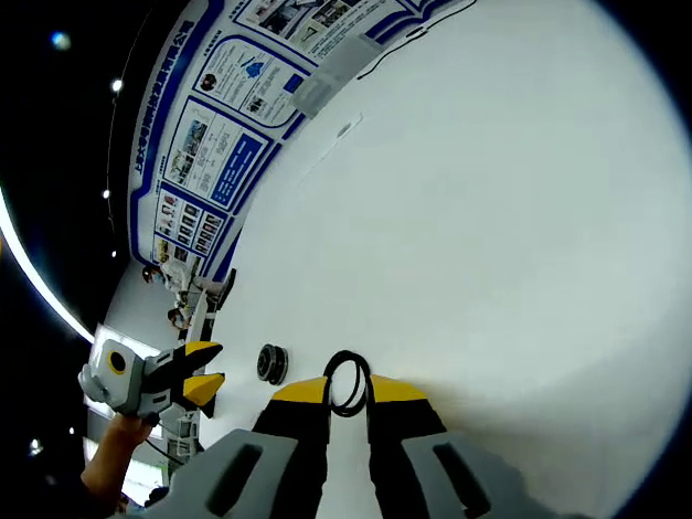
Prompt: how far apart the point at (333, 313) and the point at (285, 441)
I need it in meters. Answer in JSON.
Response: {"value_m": 0.144}

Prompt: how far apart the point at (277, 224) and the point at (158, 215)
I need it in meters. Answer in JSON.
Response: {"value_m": 3.342}

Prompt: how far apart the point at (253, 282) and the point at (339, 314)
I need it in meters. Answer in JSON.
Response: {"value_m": 0.319}

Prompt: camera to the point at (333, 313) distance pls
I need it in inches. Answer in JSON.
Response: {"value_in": 7.6}

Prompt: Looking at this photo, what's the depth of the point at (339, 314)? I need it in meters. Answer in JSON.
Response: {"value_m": 0.186}

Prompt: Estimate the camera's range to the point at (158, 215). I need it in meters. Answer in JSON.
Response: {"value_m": 2.531}

